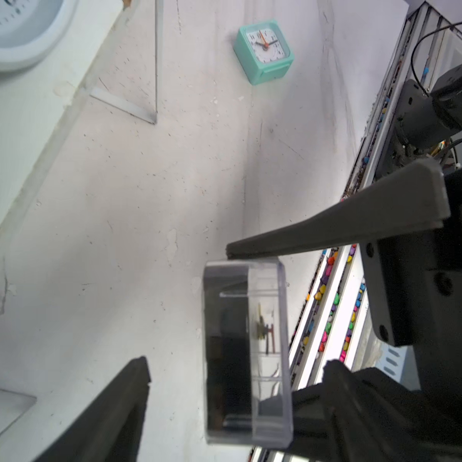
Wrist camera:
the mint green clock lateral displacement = right 3.3 centimetres
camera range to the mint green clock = 34.1 centimetres
